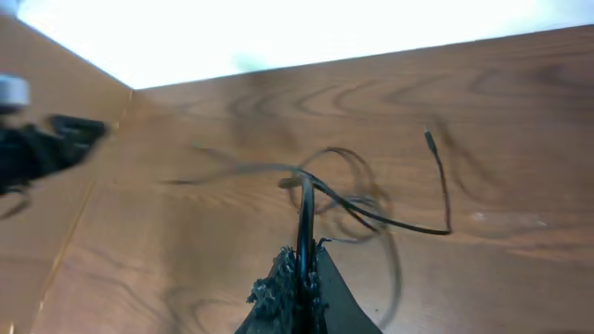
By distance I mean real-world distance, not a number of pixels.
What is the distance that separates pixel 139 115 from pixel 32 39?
1.074 ft

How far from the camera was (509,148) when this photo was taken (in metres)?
0.44

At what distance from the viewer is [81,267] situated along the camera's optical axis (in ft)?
2.78

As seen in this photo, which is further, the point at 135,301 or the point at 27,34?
the point at 27,34

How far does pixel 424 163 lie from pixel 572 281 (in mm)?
227

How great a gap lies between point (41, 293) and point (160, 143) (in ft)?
1.89

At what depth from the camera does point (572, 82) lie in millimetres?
429

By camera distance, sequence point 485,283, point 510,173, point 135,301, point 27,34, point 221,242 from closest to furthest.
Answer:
point 485,283, point 510,173, point 221,242, point 135,301, point 27,34

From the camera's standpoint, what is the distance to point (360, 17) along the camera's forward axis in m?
0.53

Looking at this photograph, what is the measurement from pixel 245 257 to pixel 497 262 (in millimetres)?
418

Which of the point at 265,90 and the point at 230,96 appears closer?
the point at 265,90

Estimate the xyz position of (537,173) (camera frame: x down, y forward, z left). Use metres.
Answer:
(0.010, 0.410, -0.335)

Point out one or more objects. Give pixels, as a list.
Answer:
- black cord (346,203)

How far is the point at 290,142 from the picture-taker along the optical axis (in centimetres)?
63.8

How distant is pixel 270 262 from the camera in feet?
1.84

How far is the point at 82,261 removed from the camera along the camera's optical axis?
855 millimetres

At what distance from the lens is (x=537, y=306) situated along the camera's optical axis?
36.3 centimetres

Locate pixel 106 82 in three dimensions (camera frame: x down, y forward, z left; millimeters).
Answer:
(-279, 997, 627)
